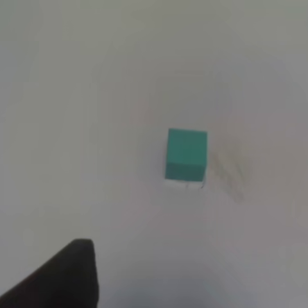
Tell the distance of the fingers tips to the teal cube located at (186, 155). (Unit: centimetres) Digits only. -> 25.9
